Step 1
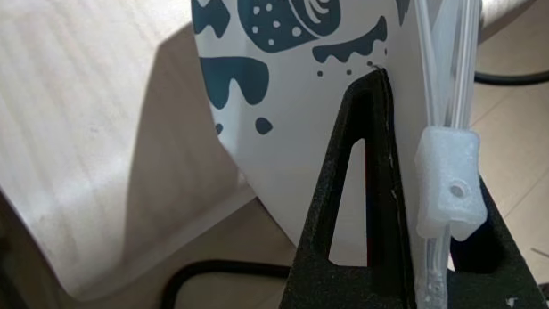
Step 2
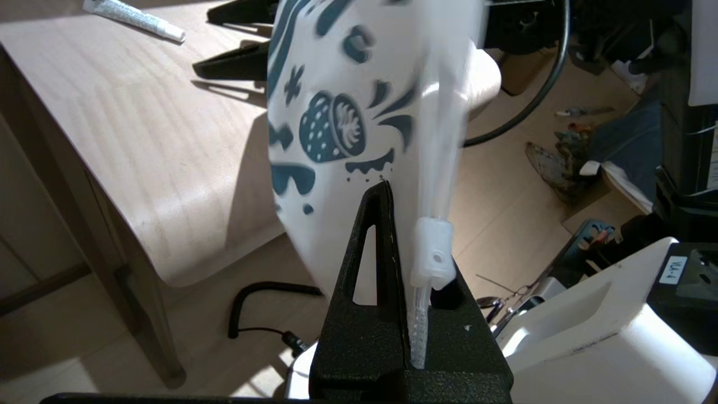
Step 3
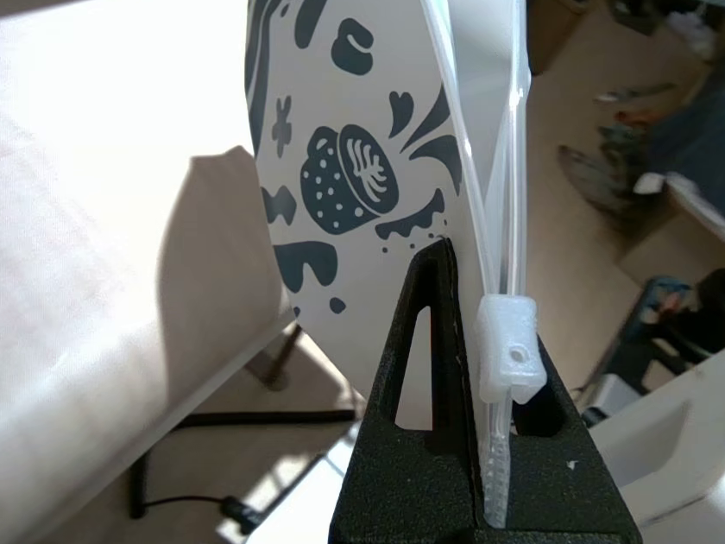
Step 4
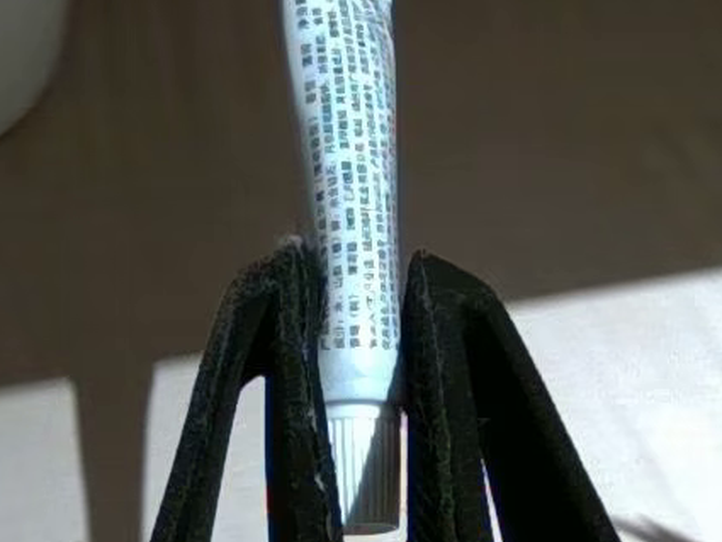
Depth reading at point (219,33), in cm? 30.7
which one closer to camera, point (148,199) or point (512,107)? point (148,199)
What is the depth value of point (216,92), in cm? 29.7
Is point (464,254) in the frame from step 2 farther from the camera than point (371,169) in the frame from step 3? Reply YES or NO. YES
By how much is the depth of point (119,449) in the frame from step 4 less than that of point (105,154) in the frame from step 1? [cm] 4.1
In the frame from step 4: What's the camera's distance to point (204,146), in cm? 28.8
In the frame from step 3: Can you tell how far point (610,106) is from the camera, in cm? 207.7
